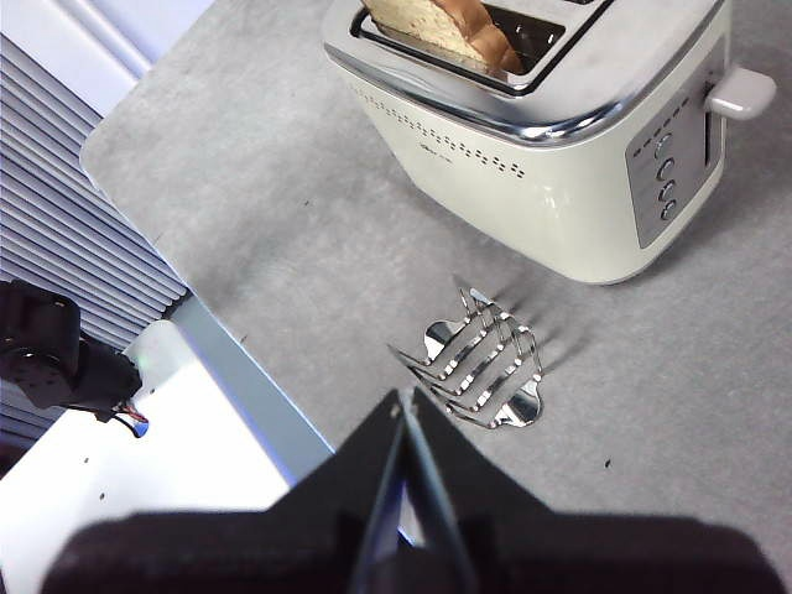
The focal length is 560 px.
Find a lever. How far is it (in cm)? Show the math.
Location: (744, 93)
Endpoints: (716, 86), (767, 103)
Apparent size = sqrt((767 - 716)^2 + (103 - 86)^2) = 54 px
Physical size ≈ 2.6 cm
Distance from the camera = focal length * physical size / apparent size = 560 * 2.6 / 54 = 27.0 cm
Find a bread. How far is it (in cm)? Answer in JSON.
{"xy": [458, 25], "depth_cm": 30.9}
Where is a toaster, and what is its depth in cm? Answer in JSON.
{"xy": [582, 160], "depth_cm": 28.3}
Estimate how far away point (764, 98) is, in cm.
28.1
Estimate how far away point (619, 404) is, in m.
0.37
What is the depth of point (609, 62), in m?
0.27
